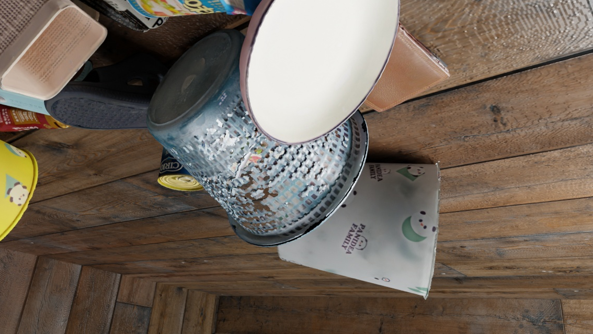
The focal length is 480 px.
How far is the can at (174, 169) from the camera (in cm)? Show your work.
Opposite edges: (162, 148), (203, 189)
Actual span ≈ 9.1 cm
Span in pixels = sqrt((203 - 162)^2 + (189 - 148)^2) = 58 px
Distance = focal length * actual span / span in pixels = 480 * 9.1 / 58 = 75.3 cm
